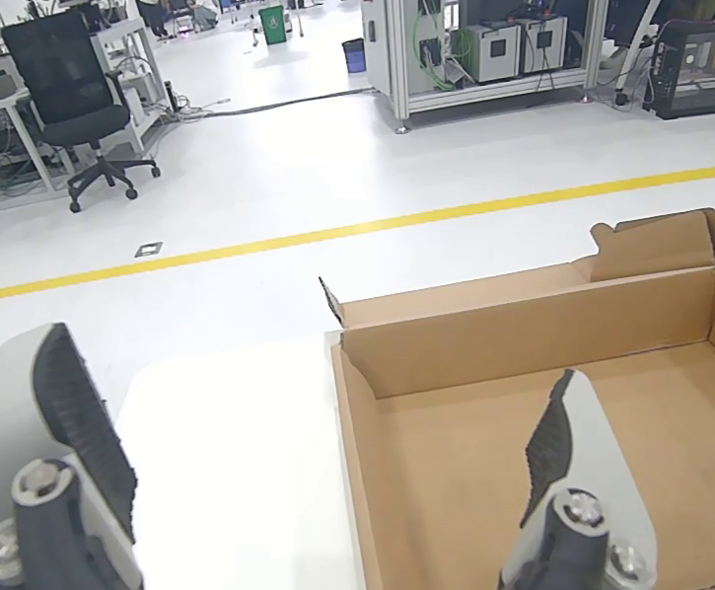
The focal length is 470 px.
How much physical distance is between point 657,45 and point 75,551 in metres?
3.449

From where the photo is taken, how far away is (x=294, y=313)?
1.701m

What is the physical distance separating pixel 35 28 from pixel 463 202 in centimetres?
258.5

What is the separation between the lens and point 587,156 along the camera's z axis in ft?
8.059

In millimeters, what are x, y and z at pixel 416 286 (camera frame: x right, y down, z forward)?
(213, -28, 1759)

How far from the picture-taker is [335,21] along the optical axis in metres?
5.727

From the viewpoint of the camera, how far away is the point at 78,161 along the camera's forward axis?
10.641 ft

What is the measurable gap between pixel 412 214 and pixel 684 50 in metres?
1.758

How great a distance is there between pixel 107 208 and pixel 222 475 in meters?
2.828

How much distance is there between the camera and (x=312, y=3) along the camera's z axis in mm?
6256

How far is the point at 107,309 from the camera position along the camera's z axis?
6.092 ft

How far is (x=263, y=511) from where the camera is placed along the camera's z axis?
335mm

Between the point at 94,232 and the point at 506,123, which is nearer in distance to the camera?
the point at 94,232

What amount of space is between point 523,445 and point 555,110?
122.96 inches

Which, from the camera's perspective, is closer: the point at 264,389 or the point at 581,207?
the point at 264,389

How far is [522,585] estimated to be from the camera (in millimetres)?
69

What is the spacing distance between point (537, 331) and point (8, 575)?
389mm

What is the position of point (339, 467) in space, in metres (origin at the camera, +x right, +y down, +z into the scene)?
(-0.014, 0.137, 0.365)

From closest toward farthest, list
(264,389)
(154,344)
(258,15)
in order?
(264,389), (154,344), (258,15)

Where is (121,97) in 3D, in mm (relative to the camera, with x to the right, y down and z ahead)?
(-1479, -1249, 2942)

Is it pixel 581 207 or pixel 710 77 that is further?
pixel 710 77

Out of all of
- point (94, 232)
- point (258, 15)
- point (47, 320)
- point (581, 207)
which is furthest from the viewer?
point (258, 15)

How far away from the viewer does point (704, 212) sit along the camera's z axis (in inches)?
16.63
